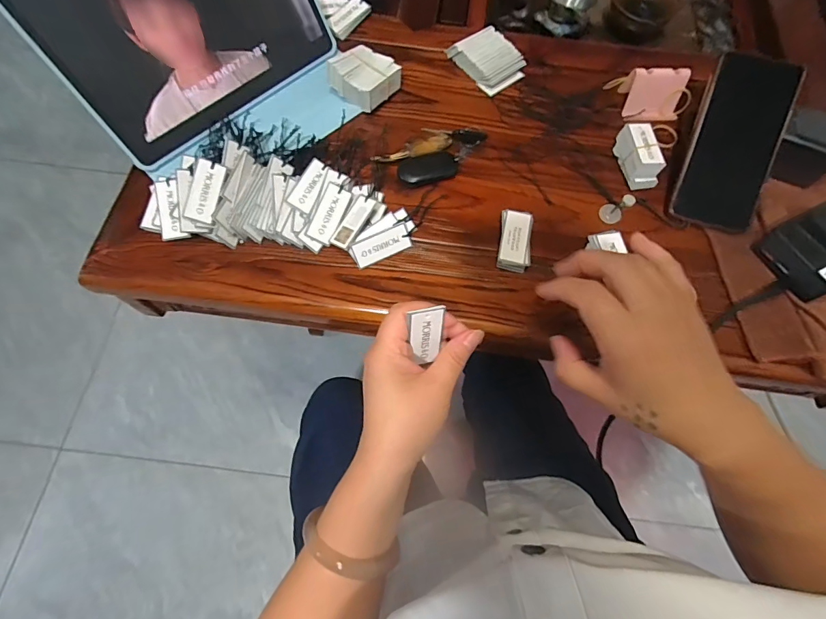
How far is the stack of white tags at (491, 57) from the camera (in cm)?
51.8
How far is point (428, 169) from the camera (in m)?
0.45
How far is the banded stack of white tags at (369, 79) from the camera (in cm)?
48.2
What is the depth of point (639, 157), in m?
0.43
